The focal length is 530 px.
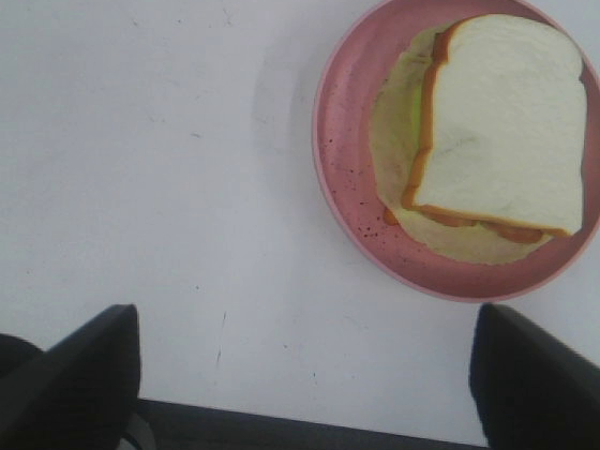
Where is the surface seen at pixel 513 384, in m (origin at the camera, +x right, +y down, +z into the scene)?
(0.040, 0.030, 0.102)

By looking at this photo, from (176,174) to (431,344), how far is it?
0.202m

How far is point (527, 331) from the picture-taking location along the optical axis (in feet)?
0.338

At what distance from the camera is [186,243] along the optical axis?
0.339m

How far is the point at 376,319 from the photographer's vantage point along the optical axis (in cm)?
35.6

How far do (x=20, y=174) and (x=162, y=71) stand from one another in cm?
10.6

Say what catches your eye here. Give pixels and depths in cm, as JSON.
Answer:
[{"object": "round pink plate", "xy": [346, 130], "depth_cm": 35.8}, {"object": "sandwich", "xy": [498, 123], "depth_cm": 32.3}]

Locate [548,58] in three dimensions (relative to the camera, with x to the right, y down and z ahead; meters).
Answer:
(0.155, -0.105, 0.332)

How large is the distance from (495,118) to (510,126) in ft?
0.035

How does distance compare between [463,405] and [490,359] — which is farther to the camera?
[463,405]

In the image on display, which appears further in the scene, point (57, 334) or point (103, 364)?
point (57, 334)

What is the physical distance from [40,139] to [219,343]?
0.544 ft

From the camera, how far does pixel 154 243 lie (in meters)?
0.336

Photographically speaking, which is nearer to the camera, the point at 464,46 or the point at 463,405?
the point at 464,46

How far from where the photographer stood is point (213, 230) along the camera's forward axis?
34.3 cm

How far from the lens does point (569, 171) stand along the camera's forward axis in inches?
12.91

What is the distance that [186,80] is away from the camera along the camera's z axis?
347 mm

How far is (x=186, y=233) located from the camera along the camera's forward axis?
34.0 cm
